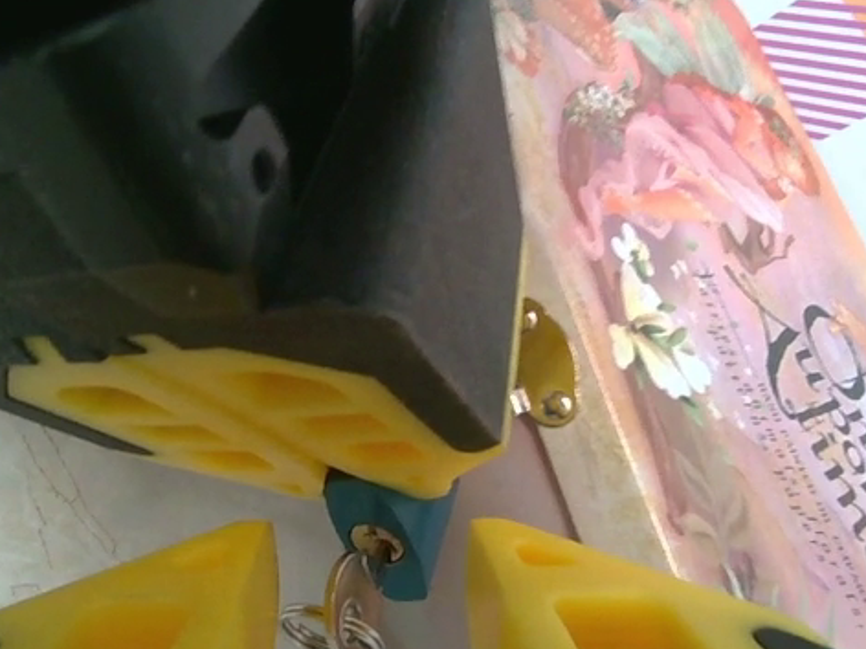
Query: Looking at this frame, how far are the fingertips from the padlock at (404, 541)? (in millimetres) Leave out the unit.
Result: 5
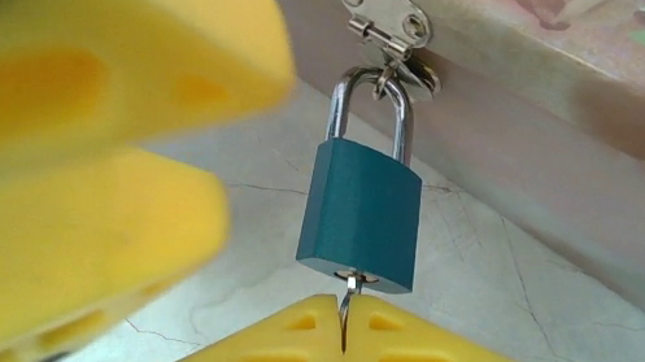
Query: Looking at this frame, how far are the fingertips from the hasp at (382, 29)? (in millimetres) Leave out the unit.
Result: 58
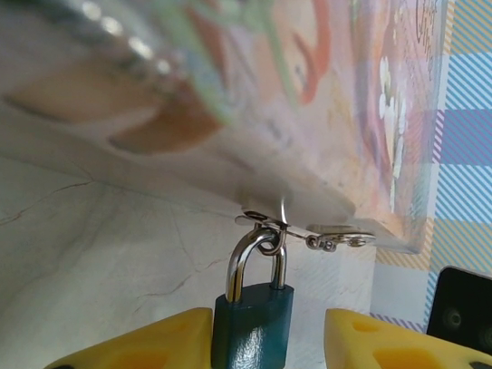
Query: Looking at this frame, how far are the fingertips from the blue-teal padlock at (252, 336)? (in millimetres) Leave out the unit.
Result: 6
